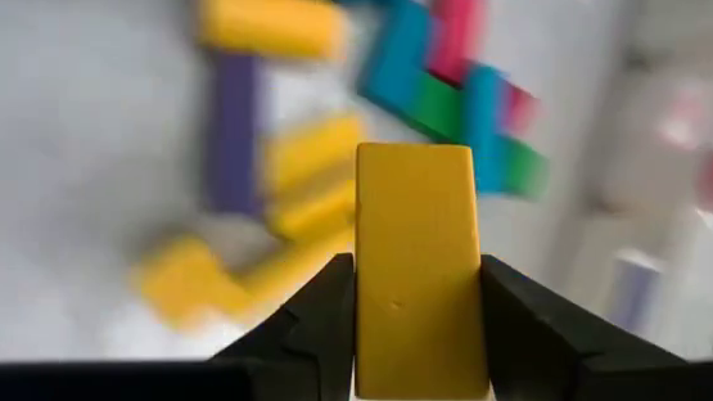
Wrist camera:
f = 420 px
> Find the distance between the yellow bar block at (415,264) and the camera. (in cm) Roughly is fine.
9
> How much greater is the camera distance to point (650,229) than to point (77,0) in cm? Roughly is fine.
10
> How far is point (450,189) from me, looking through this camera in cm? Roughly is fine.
10
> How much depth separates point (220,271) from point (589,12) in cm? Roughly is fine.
16
